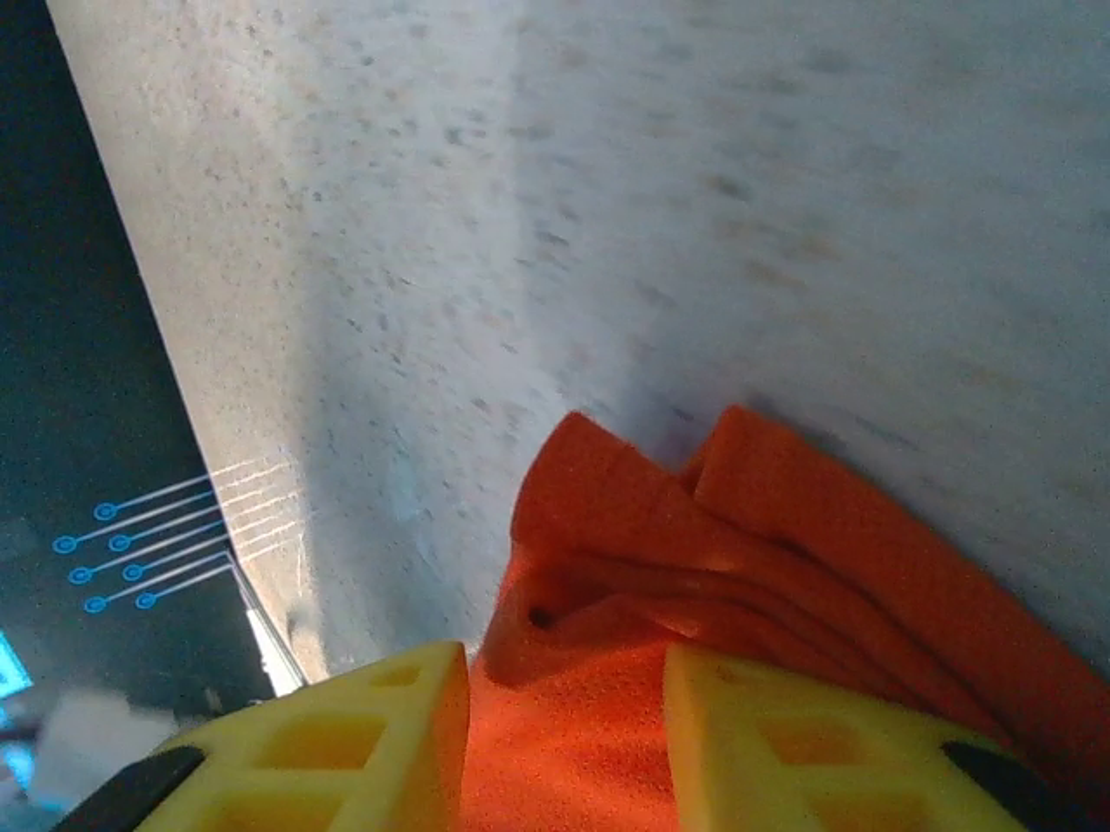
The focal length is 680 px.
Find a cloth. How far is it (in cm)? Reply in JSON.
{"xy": [760, 553], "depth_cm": 7.7}
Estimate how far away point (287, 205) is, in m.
0.196
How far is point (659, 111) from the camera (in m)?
0.079
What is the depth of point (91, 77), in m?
0.405
